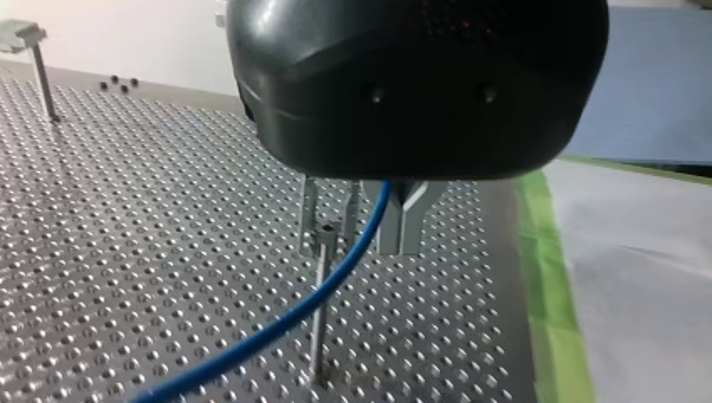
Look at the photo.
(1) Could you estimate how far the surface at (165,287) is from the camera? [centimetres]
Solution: Roughly 40.2 cm.
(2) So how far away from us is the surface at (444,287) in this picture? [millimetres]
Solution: About 442 mm from the camera.
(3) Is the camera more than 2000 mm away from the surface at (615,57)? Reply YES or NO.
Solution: NO
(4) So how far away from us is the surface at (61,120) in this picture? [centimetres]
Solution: Depth: 61.8 cm.
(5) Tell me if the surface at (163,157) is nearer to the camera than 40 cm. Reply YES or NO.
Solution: NO
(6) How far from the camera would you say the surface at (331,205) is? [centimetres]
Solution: It's 53.0 cm away.
